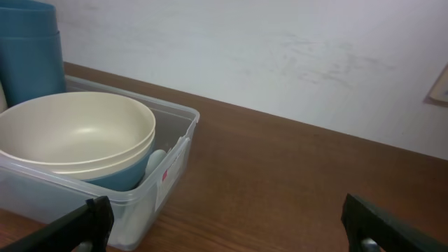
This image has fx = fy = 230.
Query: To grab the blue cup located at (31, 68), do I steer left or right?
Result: Left
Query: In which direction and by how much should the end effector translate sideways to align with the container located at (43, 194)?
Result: 16.6 centimeters left
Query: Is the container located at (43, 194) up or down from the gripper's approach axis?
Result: Down
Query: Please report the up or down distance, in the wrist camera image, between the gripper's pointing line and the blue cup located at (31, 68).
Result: 1.8 centimeters up
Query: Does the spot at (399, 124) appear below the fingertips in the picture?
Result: No
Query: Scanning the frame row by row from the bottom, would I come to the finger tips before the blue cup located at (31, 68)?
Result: Yes
